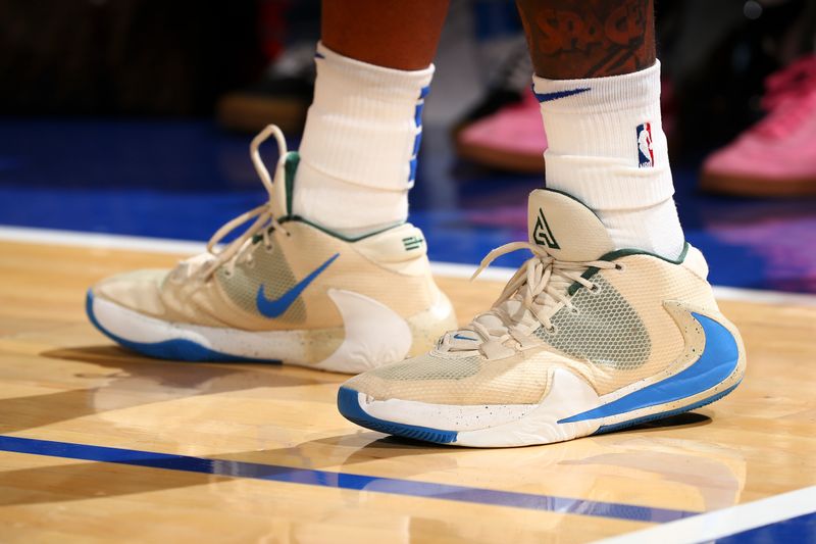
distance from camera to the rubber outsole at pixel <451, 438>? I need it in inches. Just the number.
61.1
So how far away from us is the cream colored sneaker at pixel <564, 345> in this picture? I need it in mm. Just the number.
1582
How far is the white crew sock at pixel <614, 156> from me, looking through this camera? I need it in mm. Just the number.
1561
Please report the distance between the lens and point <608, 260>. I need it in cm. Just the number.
157.6
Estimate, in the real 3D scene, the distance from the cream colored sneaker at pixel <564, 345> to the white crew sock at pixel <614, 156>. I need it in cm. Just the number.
15.8
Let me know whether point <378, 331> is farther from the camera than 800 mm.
Yes.
